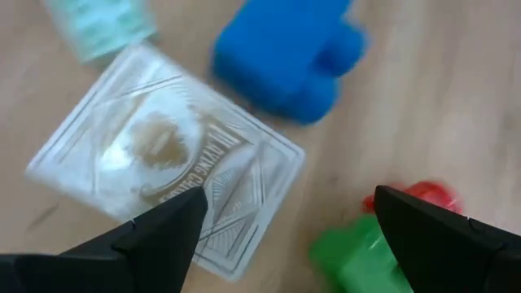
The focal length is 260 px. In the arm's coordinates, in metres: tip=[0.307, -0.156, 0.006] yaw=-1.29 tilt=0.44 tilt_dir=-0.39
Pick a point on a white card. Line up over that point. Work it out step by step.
White card: pixel (163, 179)
Going straight down, the gripper lands at: (271, 187)
Gap right in the image ≈ -0.051 m
Gap up in the image ≈ 0.005 m
Image right, in the arm's axes = (cos(yaw), sin(yaw)) = (cos(-1.29), sin(-1.29)) = (0.277, -0.961)
Image up, in the arm's axes = (-sin(yaw), cos(yaw)) = (0.961, 0.277)
Move = gap right × image right + gap up × image up = -0.051 × (0.277, -0.961) + 0.005 × (0.961, 0.277) = (-0.009, 0.050) m
Target = tip + move = (0.307, -0.156) + (-0.009, 0.050) = (0.298, -0.106) m
Length of the move = √((-0.009)² + 0.050²) = 0.051 m
Lined up already (within 0.02 m)? 0.051 ≥ 0.02, so no
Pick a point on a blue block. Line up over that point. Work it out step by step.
Blue block: pixel (284, 56)
Going straight down, the gripper lands at: (271, 187)
Gap right in the image ≈ 0.003 m
Gap up in the image ≈ 0.062 m
Image right, in the arm's axes = (cos(yaw), sin(yaw)) = (cos(-1.29), sin(-1.29)) = (0.277, -0.961)
Image up, in the arm's axes = (-sin(yaw), cos(yaw)) = (0.961, 0.277)
Move = gap right × image right + gap up × image up = 0.003 × (0.277, -0.961) + 0.062 × (0.961, 0.277) = (0.060, 0.014) m
Target = tip + move = (0.307, -0.156) + (0.060, 0.014) = (0.367, -0.142) m
Length of the move = √(0.060² + 0.014²) = 0.062 m
Lined up already (within 0.02 m)? 0.062 ≥ 0.02, so no
